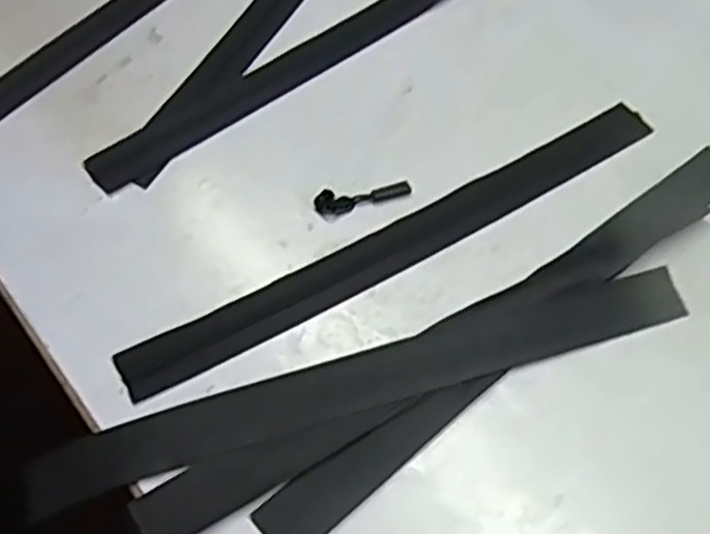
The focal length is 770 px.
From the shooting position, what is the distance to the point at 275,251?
0.44 metres

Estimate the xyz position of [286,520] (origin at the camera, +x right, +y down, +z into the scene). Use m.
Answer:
(-0.032, 0.119, 0.367)

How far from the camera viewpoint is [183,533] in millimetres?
361

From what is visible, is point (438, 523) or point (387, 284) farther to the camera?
point (387, 284)

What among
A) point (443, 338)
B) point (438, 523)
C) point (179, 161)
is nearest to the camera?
point (438, 523)

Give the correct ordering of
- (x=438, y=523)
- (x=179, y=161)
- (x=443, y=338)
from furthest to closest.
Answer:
(x=179, y=161), (x=443, y=338), (x=438, y=523)

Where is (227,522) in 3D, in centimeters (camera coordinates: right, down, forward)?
(-6.0, 11.9, 36.5)

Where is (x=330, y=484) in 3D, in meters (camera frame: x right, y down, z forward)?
(-0.012, 0.105, 0.375)

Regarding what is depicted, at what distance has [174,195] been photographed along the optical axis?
0.46 meters

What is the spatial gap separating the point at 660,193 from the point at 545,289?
0.343ft

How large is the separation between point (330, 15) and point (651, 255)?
0.28 m

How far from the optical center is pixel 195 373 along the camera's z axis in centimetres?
40.4

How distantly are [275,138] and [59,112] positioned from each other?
0.14 m

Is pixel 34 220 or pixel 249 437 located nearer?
pixel 249 437

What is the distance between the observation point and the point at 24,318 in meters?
0.42

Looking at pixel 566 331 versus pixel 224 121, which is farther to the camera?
pixel 224 121

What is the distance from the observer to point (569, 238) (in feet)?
1.47

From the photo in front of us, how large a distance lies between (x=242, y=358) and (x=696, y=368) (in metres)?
0.24

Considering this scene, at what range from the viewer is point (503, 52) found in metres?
0.54

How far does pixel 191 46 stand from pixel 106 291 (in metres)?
0.19

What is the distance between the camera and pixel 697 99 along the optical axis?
50.6 centimetres

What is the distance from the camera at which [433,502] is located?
373 millimetres

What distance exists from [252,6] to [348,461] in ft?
1.09
